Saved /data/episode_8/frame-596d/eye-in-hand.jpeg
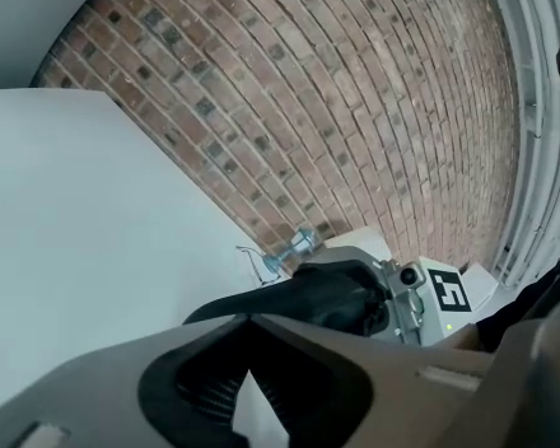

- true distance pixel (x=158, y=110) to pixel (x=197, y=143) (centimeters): 14.1
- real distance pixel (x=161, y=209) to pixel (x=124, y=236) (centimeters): 11.8
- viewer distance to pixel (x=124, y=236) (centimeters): 20.1
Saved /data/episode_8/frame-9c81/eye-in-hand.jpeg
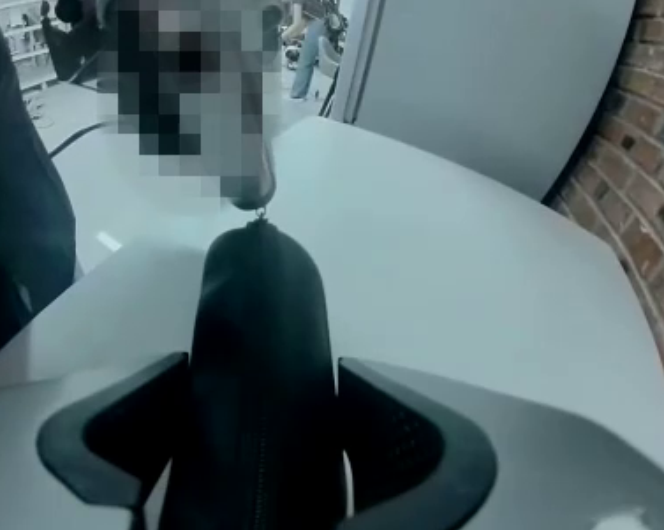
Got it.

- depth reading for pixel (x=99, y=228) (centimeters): 97.5
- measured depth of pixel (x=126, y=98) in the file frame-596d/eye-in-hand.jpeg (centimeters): 34.6
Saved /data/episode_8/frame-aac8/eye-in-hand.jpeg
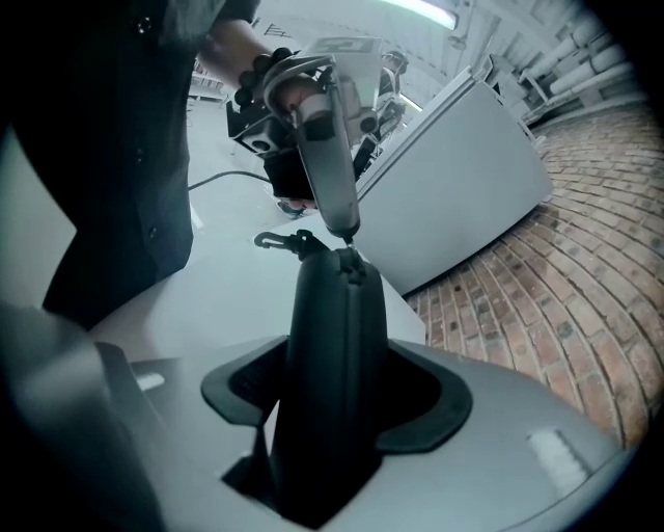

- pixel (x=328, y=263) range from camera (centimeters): 9.3
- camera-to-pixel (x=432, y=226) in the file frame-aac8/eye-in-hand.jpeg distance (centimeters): 56.5
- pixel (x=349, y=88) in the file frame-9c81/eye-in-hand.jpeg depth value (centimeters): 52.2
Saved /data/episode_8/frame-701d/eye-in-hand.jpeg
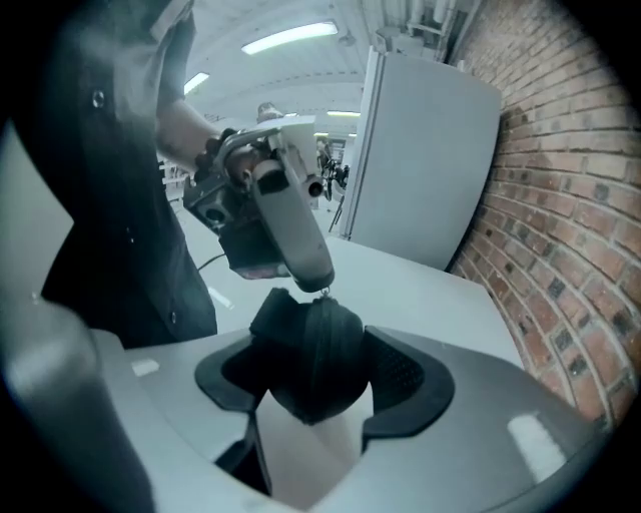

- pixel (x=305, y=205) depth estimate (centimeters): 8.3
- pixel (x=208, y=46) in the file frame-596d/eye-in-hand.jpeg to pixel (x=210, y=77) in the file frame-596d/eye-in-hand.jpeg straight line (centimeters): 8.0
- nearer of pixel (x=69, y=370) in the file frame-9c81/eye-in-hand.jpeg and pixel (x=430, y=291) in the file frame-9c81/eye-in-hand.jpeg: pixel (x=69, y=370) in the file frame-9c81/eye-in-hand.jpeg
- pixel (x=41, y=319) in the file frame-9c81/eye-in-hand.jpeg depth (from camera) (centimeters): 10.8
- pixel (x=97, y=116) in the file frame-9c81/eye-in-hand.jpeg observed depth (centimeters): 147.9
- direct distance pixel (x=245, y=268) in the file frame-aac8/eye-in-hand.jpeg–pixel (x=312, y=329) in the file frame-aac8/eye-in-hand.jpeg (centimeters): 25.2
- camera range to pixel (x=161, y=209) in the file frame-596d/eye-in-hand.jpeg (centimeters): 30.9
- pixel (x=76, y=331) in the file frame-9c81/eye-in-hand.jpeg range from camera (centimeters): 11.7
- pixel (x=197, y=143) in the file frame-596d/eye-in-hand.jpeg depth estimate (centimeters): 46.7
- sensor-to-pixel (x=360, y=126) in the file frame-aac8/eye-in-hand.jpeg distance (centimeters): 12.8
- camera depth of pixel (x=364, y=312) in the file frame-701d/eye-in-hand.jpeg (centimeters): 27.6
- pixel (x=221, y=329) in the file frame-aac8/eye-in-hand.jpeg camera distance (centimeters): 19.7
